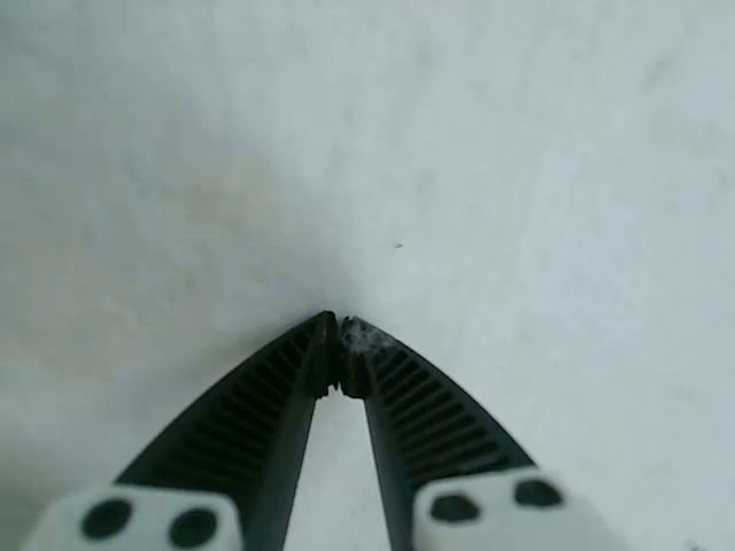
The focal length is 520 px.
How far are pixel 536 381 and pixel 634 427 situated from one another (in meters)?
0.05

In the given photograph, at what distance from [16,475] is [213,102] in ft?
0.35

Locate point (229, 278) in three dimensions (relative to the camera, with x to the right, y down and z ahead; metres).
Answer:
(-0.037, 0.001, 0.130)

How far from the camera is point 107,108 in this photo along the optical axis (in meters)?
0.12

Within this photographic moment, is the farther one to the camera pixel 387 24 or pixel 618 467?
pixel 618 467

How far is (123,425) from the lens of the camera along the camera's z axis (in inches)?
5.24

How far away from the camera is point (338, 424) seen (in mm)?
152

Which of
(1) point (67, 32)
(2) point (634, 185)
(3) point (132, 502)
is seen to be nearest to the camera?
(3) point (132, 502)

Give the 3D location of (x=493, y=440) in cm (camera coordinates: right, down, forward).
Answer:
(2.0, 2.8, 9.0)

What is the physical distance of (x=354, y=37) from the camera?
12.3 centimetres

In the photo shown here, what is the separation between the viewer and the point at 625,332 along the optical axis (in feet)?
0.54

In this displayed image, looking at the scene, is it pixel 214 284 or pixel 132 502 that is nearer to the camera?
pixel 132 502

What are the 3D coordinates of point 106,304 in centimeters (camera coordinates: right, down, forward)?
(-6.5, 0.7, 12.5)

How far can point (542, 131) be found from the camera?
0.14m

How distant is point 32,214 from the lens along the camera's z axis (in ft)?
0.38

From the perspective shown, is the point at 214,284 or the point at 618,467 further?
the point at 618,467

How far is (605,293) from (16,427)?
16.5 cm

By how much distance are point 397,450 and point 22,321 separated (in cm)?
9.4

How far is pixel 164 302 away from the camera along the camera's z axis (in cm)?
12.8

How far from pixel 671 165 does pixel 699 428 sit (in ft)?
0.33

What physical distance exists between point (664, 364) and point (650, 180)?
0.209ft

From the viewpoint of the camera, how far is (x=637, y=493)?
18.8cm

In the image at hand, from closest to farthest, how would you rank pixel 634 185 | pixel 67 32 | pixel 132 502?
pixel 132 502
pixel 67 32
pixel 634 185
